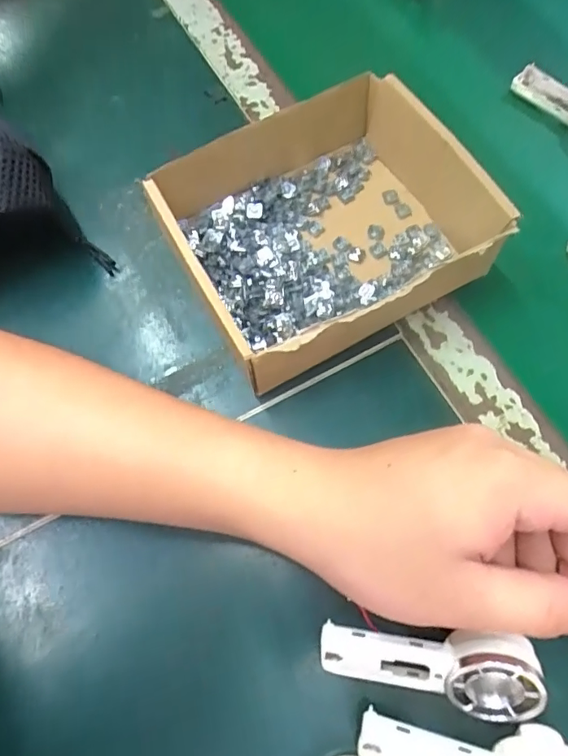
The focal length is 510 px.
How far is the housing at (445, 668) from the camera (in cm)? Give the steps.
Endpoints: (320, 664), (543, 682)
True size ≈ 10.2 cm
Size in pixels = √((543 - 320)² + (682 - 664)²) = 224 px
Distance from the camera = focal length · true size / size in pixels = 510 · 10.2 / 224 = 23.2 cm
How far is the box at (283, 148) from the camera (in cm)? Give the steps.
Endpoints: (197, 287), (461, 142)
True size ≈ 18.2 cm
Size in pixels = √((461 - 197)² + (287 - 142)²) = 301 px
Distance from the camera = focal length · true size / size in pixels = 510 · 18.2 / 301 = 30.8 cm
